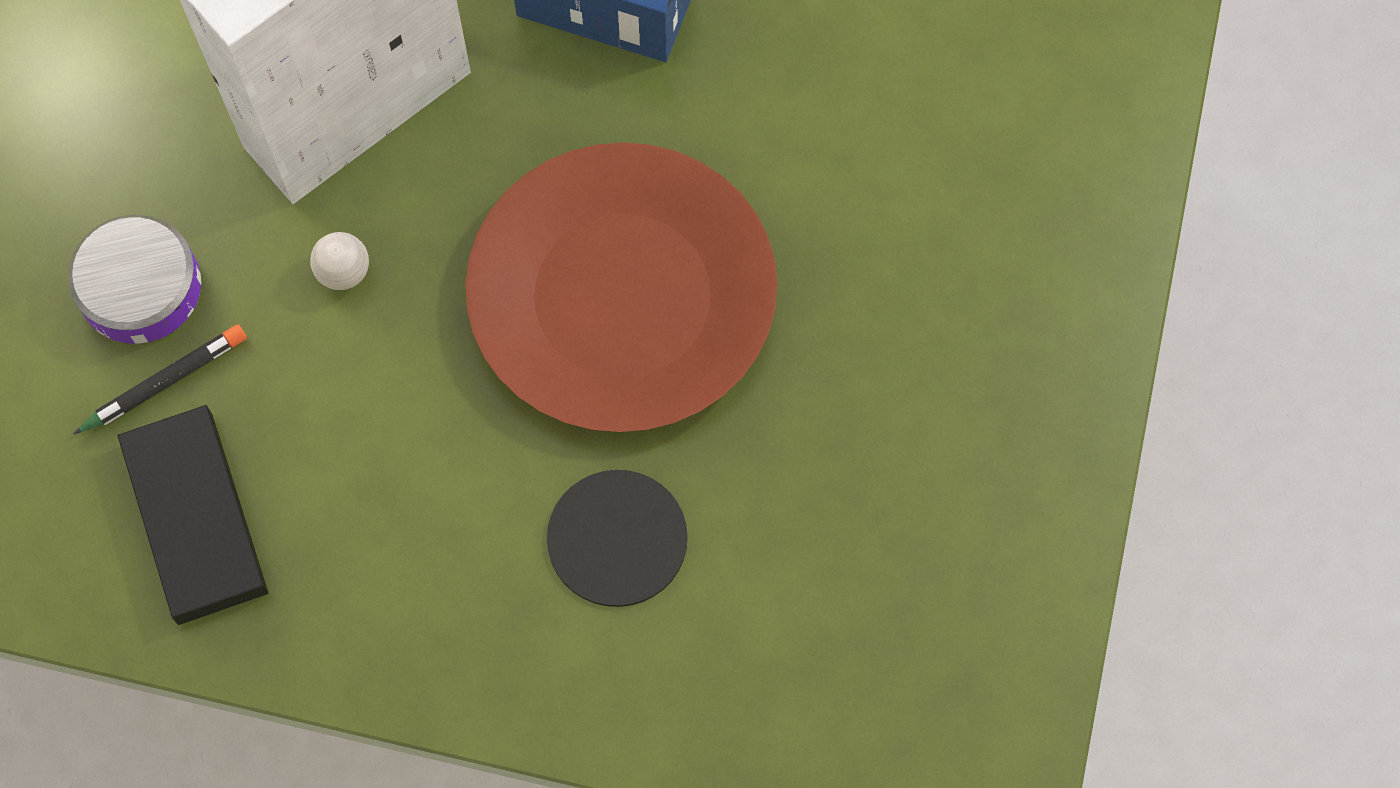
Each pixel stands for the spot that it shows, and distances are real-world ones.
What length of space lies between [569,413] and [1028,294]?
330 millimetres

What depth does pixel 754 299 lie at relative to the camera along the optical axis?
61.36 inches

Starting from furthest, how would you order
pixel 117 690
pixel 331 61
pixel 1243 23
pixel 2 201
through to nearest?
pixel 1243 23
pixel 117 690
pixel 2 201
pixel 331 61

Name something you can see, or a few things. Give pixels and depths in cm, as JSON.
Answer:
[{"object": "ball", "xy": [339, 261], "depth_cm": 154.5}, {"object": "marker", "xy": [164, 378], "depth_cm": 154.5}]

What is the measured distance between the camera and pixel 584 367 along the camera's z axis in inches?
61.28

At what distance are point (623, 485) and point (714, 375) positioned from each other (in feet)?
0.317

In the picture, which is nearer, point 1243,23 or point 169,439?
point 169,439

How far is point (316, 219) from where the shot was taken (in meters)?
1.597

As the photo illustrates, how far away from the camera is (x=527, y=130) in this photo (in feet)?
5.315

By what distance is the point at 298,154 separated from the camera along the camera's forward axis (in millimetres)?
1548

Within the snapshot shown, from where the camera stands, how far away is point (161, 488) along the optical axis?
150.9 centimetres

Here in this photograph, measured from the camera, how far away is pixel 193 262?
1.554m

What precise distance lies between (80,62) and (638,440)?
494 mm

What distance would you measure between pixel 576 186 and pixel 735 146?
0.118 meters

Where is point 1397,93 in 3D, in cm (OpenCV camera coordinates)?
(78.0, -33.6, 254.8)

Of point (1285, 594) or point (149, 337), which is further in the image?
point (1285, 594)

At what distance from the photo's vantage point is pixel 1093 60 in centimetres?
164.0

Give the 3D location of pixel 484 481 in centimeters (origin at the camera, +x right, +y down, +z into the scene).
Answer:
(-14.5, 5.9, 153.4)
